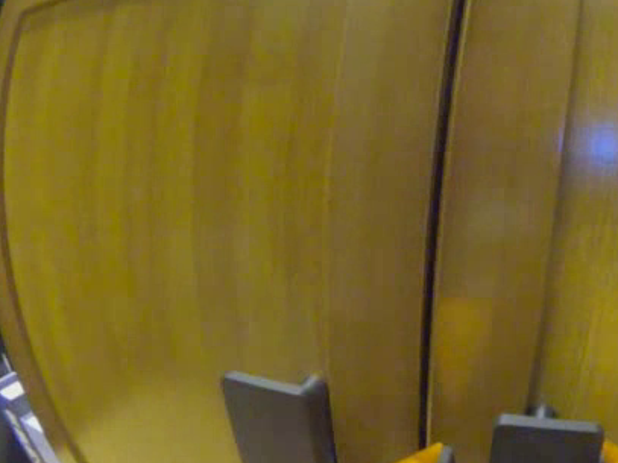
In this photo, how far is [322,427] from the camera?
148 mm

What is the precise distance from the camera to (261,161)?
0.156 m

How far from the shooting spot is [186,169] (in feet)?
0.562

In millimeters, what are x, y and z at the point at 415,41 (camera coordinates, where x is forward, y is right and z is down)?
(126, 26, -61)

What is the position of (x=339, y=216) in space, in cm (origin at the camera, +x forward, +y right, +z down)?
(14.7, 0.9, -0.5)

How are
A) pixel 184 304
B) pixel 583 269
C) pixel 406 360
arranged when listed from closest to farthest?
pixel 583 269 < pixel 406 360 < pixel 184 304

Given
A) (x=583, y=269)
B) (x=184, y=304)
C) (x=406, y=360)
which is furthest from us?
(x=184, y=304)

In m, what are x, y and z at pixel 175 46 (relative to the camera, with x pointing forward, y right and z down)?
(0.164, -0.056, -0.073)

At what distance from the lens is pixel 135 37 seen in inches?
6.75

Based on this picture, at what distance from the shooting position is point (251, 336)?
0.577ft

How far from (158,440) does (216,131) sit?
174mm

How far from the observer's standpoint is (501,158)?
0.121m

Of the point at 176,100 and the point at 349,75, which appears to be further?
the point at 176,100

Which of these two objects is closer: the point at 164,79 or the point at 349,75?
the point at 349,75

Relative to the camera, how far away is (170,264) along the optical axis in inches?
7.29

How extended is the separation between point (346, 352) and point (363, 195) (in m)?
0.059

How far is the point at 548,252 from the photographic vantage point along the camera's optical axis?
0.121 meters

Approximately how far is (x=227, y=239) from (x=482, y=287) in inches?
3.49

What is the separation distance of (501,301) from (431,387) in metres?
0.042

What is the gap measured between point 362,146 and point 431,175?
0.023 metres

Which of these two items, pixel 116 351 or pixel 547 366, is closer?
pixel 547 366

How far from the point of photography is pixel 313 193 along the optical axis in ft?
0.494

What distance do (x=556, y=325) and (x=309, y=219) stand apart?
0.276ft
